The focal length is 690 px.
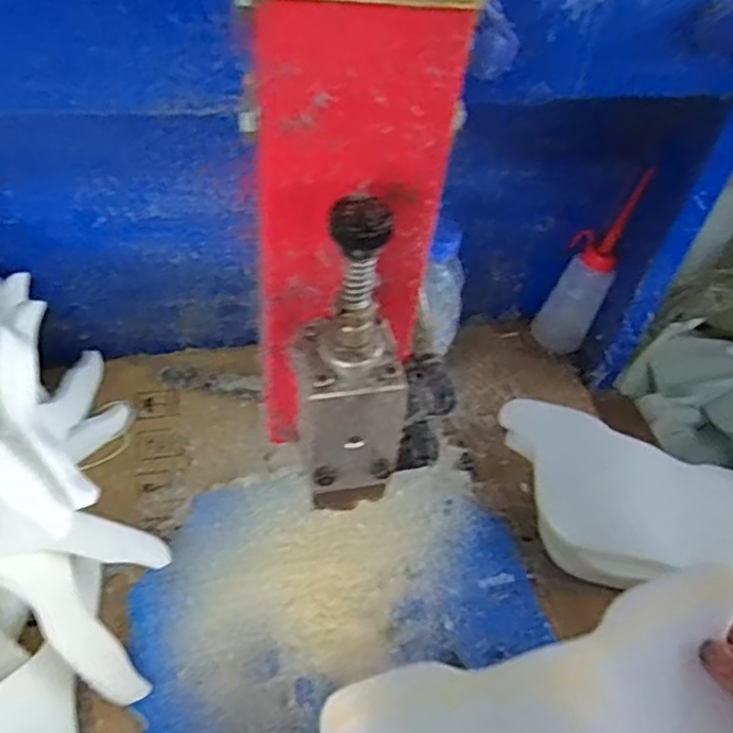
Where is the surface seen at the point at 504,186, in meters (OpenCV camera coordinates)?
(0.123, -0.161, 0.621)

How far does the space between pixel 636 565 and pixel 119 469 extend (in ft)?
1.358

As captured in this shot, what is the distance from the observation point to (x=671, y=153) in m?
0.563

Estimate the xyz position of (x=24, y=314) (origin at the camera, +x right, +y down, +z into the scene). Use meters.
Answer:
(-0.264, -0.040, 0.524)

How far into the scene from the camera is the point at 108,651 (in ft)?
1.437

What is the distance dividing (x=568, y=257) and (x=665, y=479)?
0.222 meters

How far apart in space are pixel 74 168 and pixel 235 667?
1.239ft

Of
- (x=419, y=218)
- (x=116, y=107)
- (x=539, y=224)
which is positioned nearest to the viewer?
(x=419, y=218)

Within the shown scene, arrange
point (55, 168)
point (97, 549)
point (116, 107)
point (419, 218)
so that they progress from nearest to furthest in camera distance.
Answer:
1. point (419, 218)
2. point (116, 107)
3. point (97, 549)
4. point (55, 168)

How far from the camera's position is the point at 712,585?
15.52 inches

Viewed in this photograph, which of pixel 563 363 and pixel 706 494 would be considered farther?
pixel 563 363

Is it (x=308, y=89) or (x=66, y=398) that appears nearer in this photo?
(x=308, y=89)

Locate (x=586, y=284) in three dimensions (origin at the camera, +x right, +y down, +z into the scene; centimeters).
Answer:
(21.2, -7.9, 67.0)

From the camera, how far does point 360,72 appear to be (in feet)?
0.616

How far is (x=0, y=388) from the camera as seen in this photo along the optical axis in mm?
446

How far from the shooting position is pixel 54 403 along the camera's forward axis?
22.06 inches

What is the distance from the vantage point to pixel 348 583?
511 mm

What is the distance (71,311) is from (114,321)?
3.7 centimetres

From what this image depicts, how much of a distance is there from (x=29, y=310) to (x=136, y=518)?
18.3cm

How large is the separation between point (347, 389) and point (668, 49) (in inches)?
13.11

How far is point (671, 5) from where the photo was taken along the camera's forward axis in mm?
406

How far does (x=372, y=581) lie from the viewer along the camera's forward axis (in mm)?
514

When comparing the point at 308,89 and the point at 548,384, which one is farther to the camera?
the point at 548,384
